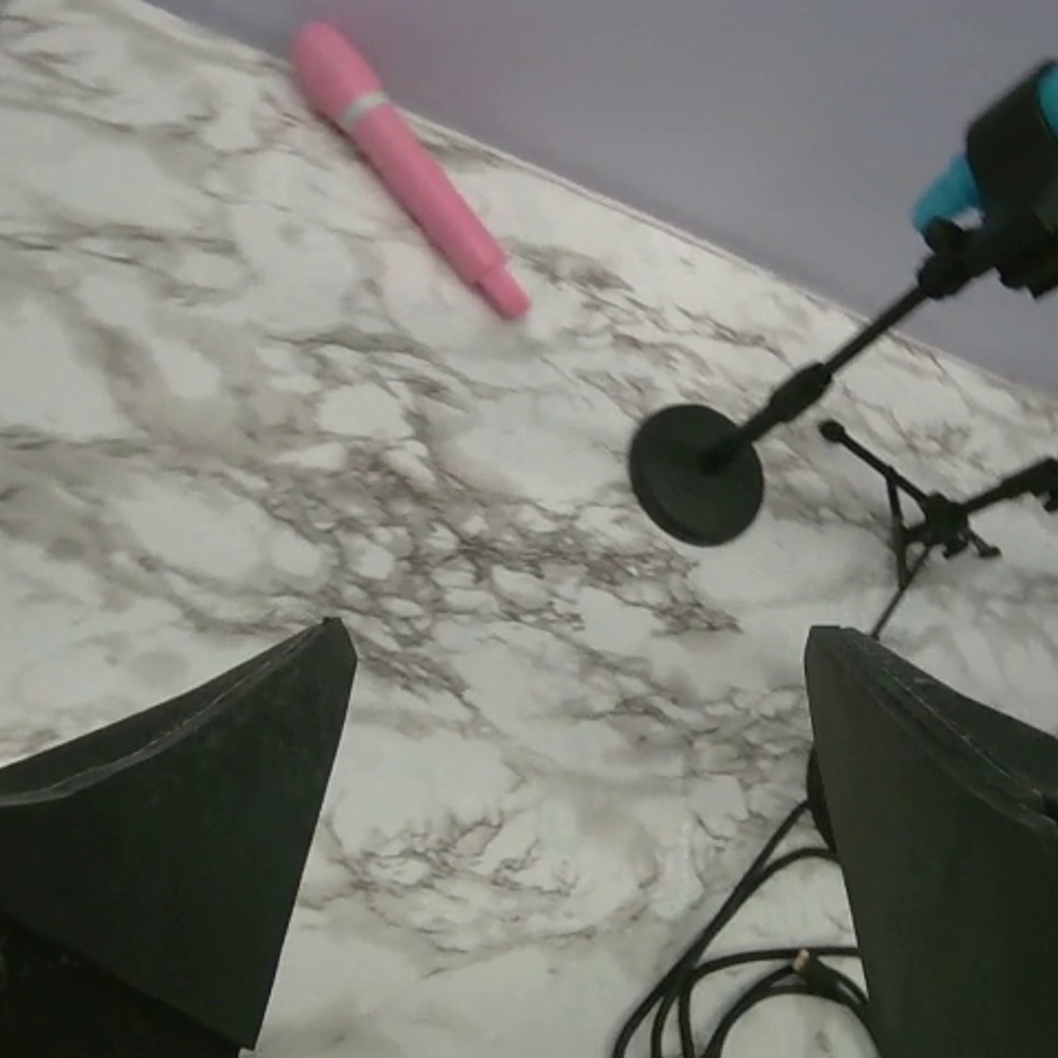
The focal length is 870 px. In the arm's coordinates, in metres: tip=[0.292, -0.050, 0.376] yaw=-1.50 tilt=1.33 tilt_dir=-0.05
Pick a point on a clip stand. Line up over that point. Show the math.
Clip stand: pixel (1043, 232)
Spot straight below the gripper: (298, 835)
Error right in the image ~ 0.219 m
Error up in the image ~ 0.216 m
Image right, in the arm's axes = (cos(yaw), sin(yaw)) = (cos(-1.50), sin(-1.50)) = (0.071, -0.997)
Image up, in the arm's axes = (-sin(yaw), cos(yaw)) = (0.997, 0.071)
Move = error right * image right + error up * image up = 0.219 * (0.071, -0.997) + 0.216 * (0.997, 0.071) = (0.231, -0.203) m
Goal = tip + move = (0.292, -0.050) + (0.231, -0.203) = (0.523, -0.253) m
Length of the move = sqrt(0.231**2 + (-0.203)**2) = 0.308 m
Lined up before moving (within 0.02 m)? 0.308 >= 0.02, so no
